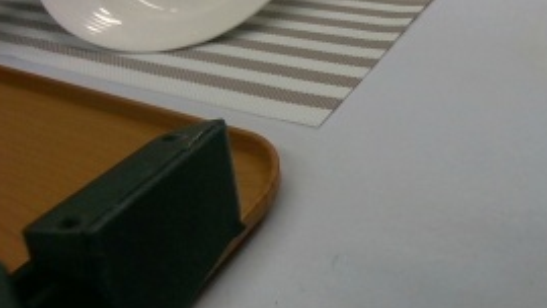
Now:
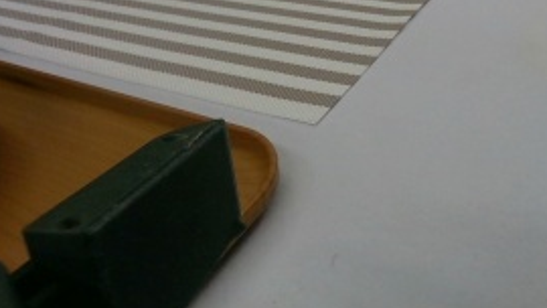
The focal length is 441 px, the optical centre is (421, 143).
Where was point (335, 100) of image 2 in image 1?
[337, 102]
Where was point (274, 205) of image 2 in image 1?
[276, 207]
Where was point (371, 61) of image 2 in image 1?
[373, 64]
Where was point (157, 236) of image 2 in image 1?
on the gripper
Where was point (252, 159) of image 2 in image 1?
[253, 161]
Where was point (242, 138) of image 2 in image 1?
[244, 142]
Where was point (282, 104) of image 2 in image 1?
[284, 107]
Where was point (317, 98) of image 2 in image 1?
[319, 100]
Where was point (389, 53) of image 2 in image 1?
[392, 55]
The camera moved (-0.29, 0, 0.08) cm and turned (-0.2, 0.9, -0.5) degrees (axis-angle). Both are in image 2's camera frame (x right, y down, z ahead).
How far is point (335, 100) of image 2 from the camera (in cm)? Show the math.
Match in image 1: (337, 102)
Lens distortion: small
Corrected for the turn = (337, 102) rotated by (0.2, -0.9, 0.5) degrees = (330, 100)
Parallax in x = 330 − 335 = -5 px, too small to triangulate
Depth by eye ≈ 23.9 cm
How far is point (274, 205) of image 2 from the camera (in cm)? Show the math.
Match in image 1: (276, 207)
Lens distortion: small
Corrected for the turn = (276, 207) rotated by (0.2, -0.9, 0.5) degrees = (268, 204)
Parallax in x = 268 − 274 = -6 px, too small to triangulate
Depth by eye ≈ 18.3 cm
